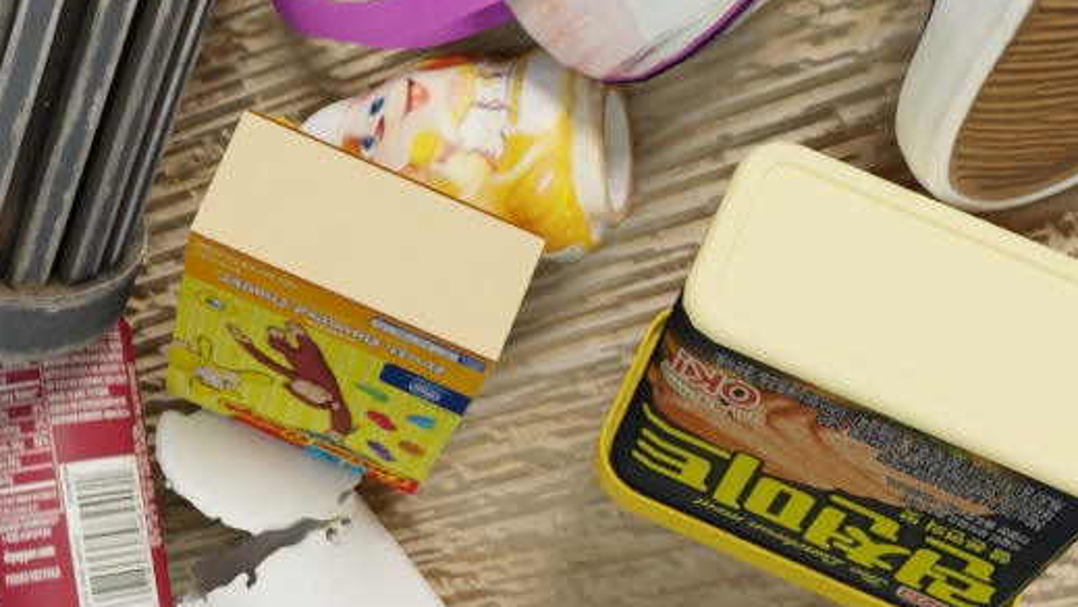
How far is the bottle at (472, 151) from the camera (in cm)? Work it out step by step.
Opposite edges: (327, 104), (601, 242)
Actual size ≈ 9.1 cm
Size in the image = √((601 - 327)² + (242 - 104)²) = 307 px
Focal length ≈ 1910 px
Distance = focal length × actual size / size in the image = 1910 × 9.1 / 307 = 56.6 cm
